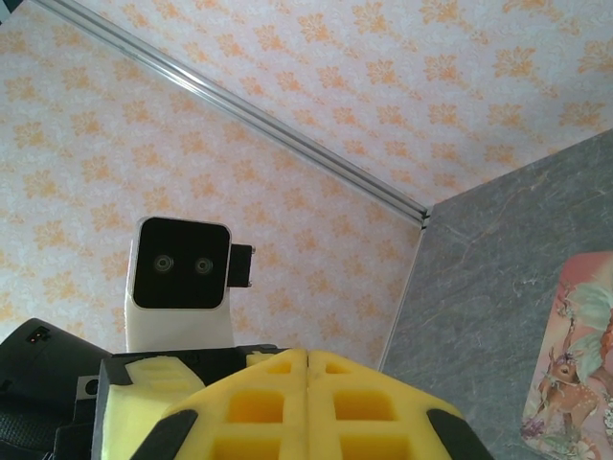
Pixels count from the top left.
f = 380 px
Let me know the depth of the pink box located at (x=575, y=364). Use m. Round it.
It's roughly 0.31 m from the lens.
Range to point (x=527, y=58)? Use m. Round it.
I'd estimate 0.47 m.
What's the straight distance from point (x=166, y=242) over to the pink box located at (x=575, y=364)? Use m. Round it.
That's roughly 0.33 m.
Would you say point (x=32, y=412) sits under 0.098 m away from the camera?
no
